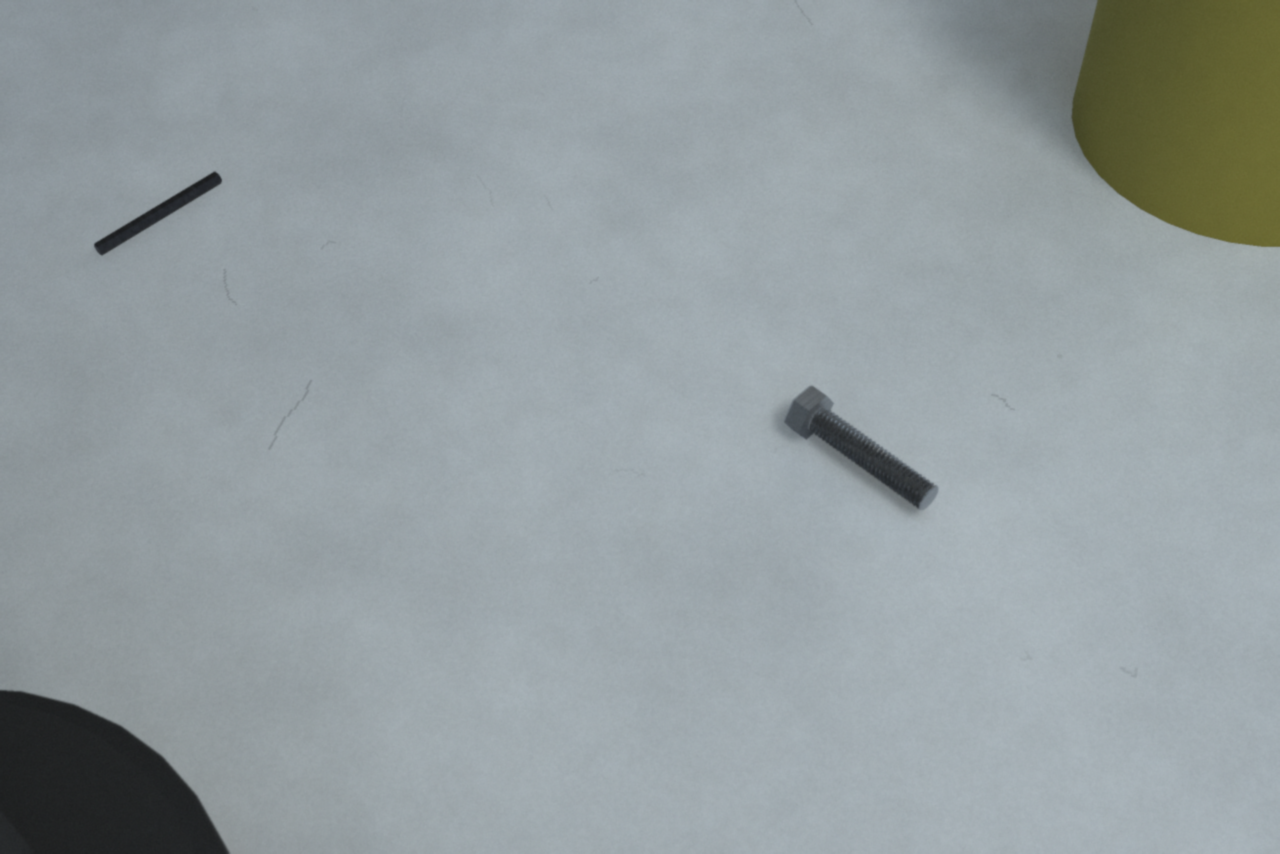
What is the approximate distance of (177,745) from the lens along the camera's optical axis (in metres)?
0.273

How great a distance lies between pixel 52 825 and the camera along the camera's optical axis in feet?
0.743

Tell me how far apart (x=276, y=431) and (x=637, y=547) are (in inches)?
3.17

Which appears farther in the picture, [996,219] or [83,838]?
[996,219]

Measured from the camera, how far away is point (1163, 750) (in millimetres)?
268

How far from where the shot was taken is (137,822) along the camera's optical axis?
0.226m

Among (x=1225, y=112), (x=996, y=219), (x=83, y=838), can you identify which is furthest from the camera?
(x=996, y=219)

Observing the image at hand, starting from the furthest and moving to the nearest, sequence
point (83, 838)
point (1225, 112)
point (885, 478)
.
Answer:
point (1225, 112) → point (885, 478) → point (83, 838)

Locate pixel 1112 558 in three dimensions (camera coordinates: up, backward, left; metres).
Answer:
(-0.025, -0.293, -0.090)

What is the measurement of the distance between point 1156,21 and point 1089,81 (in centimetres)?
3.4

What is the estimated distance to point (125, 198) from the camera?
1.189 feet

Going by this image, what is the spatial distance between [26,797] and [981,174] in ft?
0.803

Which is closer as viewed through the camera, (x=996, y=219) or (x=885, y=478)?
(x=885, y=478)

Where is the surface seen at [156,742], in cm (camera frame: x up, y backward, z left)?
(-5.6, -27.3, 8.6)

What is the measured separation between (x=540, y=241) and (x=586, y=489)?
0.234 ft

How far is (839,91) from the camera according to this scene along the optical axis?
38.1 cm

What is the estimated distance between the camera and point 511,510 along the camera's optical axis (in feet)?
0.995

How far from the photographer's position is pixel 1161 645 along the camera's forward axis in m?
0.281

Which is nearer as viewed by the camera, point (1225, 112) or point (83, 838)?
point (83, 838)

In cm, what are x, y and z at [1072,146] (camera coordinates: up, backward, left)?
(6.7, -36.6, -10.3)

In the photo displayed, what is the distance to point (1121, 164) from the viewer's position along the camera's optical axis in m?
0.350
